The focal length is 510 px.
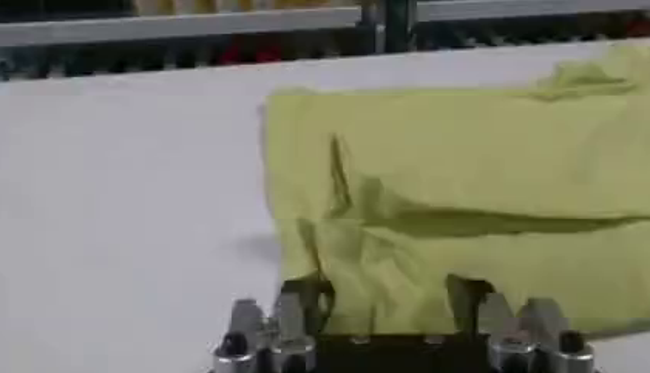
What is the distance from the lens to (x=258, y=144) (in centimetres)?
36.8

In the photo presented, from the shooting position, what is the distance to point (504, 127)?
0.383 m

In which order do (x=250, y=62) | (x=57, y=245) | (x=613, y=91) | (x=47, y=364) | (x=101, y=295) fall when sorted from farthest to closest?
(x=250, y=62)
(x=613, y=91)
(x=57, y=245)
(x=101, y=295)
(x=47, y=364)

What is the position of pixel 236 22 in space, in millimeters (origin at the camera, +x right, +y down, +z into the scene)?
(-165, -311, 961)

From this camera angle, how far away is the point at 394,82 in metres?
0.464

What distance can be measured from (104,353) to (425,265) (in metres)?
0.139

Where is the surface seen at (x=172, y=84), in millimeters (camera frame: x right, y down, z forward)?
(-139, -94, 472)

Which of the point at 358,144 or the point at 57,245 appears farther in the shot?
the point at 358,144

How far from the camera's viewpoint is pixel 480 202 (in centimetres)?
29.6

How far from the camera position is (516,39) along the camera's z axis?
126.3 cm

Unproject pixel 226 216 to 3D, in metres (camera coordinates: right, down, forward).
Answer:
(-0.056, 0.017, 0.296)

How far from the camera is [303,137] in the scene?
0.373 meters

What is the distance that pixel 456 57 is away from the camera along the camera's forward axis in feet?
1.708

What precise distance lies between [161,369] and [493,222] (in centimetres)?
18.3

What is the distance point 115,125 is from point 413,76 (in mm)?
264

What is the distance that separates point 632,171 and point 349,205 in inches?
7.45

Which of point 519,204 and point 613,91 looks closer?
point 519,204

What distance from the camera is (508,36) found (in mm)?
1255

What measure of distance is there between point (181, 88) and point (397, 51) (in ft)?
1.911

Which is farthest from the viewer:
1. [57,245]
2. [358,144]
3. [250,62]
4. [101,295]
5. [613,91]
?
[250,62]

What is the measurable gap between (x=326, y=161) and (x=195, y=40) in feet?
3.060

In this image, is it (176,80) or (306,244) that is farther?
(176,80)

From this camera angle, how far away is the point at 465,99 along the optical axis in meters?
0.426
